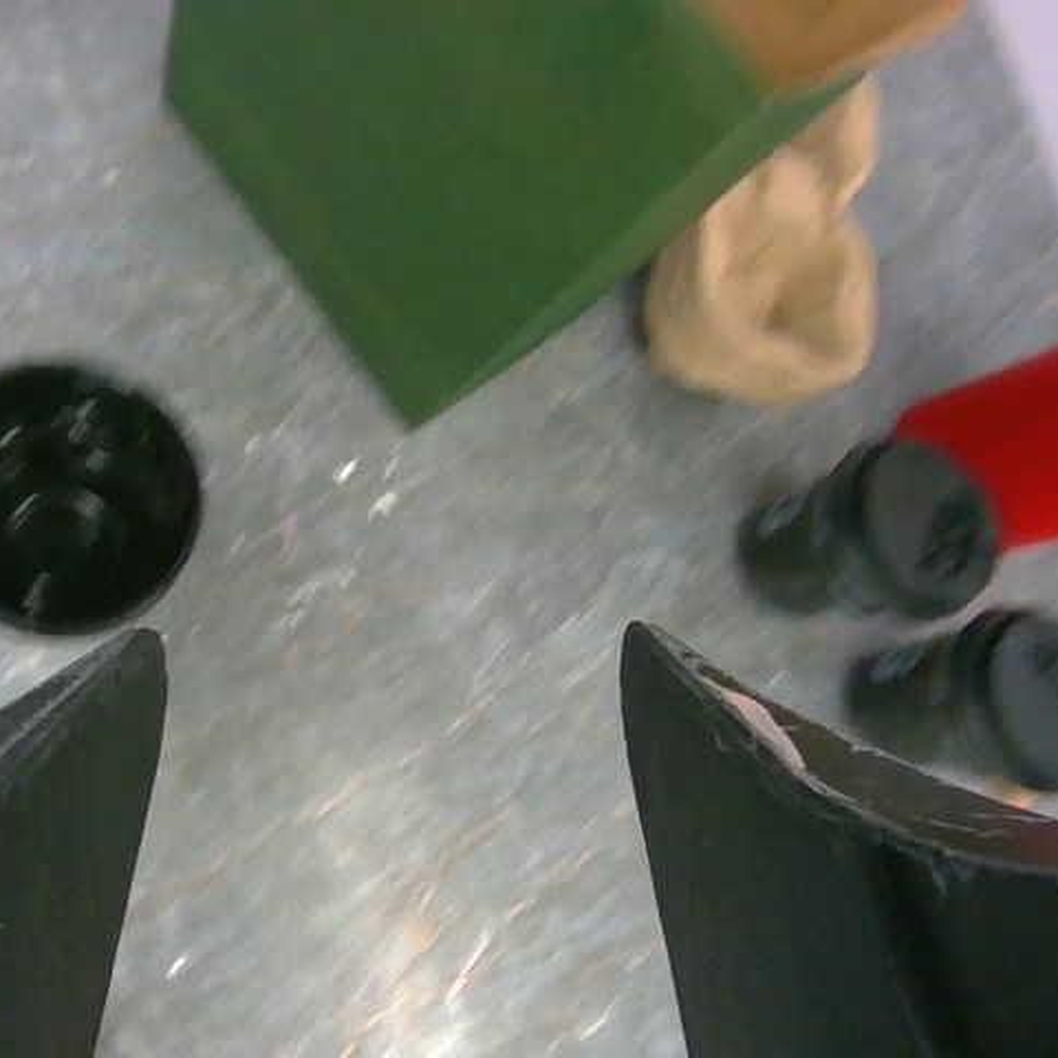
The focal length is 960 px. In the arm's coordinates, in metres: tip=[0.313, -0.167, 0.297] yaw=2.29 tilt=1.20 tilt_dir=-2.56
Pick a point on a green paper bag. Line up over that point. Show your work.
Green paper bag: at (466, 148)
Going straight down, the gripper lands at: (178, 757)
Error right in the picture ≈ 0.062 m
Error up in the picture ≈ 0.188 m
Picture right, in the arm's axes = (cos(yaw), sin(yaw)) = (cos(2.29), sin(2.29)) = (-0.659, 0.752)
Picture up, in the arm's axes = (-sin(yaw), cos(yaw)) = (-0.752, -0.659)
Move = error right · picture right + error up · picture up = 0.062 · (-0.659, 0.752) + 0.188 · (-0.752, -0.659) = (-0.182, -0.077) m
Target = tip + move = (0.313, -0.167) + (-0.182, -0.077) = (0.131, -0.244) m
Distance to move = √((-0.182)² + (-0.077)²) = 0.198 m
Already lined up (within 0.02 m)? 0.198 ≥ 0.02, so no
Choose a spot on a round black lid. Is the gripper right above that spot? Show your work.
Round black lid: at (920, 505)
Going straight down, the gripper lands at: (178, 757)
Error right in the picture ≈ 0.316 m
Error up in the picture ≈ 0.111 m
Picture right, in the arm's axes = (cos(yaw), sin(yaw)) = (cos(2.29), sin(2.29)) = (-0.659, 0.752)
Picture up, in the arm's axes = (-sin(yaw), cos(yaw)) = (-0.752, -0.659)
Move = error right · picture right + error up · picture up = 0.316 · (-0.659, 0.752) + 0.111 · (-0.752, -0.659) = (-0.292, 0.164) m
Target = tip + move = (0.313, -0.167) + (-0.292, 0.164) = (0.021, -0.003) m
Distance to move = √((-0.292)² + 0.164²) = 0.335 m
Lined up (within 0.02 m)? 0.335 ≥ 0.02, so no
